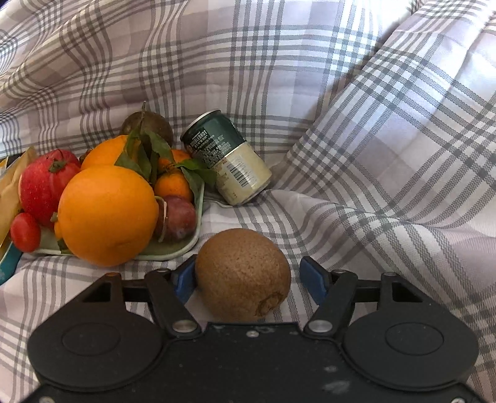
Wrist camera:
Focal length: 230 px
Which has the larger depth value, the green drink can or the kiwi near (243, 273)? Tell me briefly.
The green drink can.
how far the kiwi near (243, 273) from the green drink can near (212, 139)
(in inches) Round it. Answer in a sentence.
That's roughly 5 inches.
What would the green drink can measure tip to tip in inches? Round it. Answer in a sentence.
It measures roughly 4 inches.
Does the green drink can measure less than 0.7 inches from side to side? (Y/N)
N
